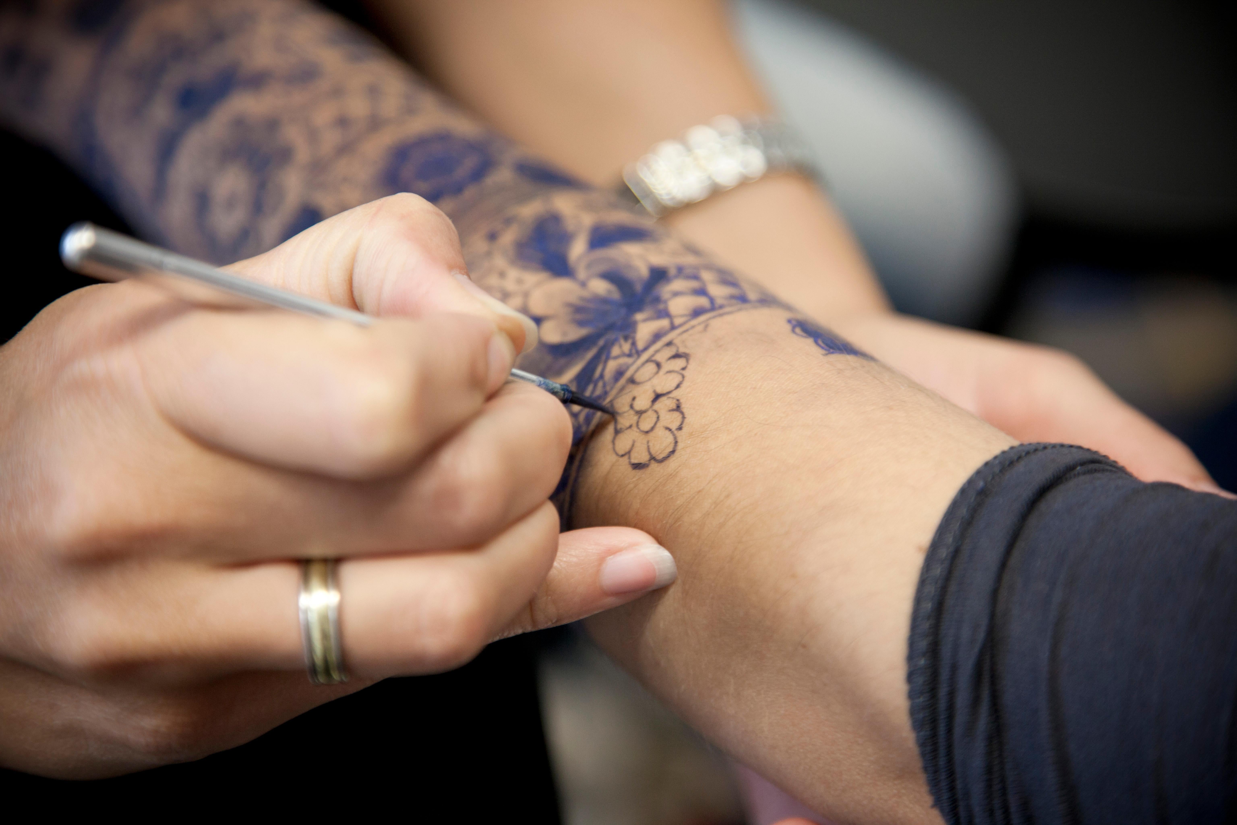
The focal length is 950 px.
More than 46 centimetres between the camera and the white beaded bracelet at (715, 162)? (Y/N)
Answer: N
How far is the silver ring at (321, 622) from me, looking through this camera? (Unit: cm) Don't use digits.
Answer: fourteen centimetres
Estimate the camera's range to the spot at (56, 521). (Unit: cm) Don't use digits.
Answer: fourteen centimetres
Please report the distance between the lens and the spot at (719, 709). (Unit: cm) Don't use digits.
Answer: nineteen centimetres
